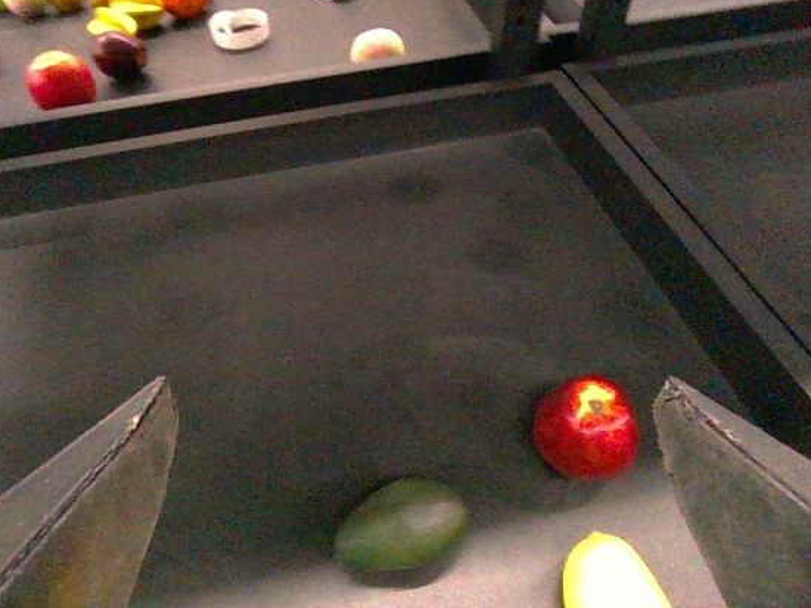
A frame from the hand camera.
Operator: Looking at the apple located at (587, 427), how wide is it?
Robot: roughly 7.7 centimetres
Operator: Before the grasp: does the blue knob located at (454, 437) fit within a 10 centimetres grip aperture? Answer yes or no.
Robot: I can't see the blue knob here.
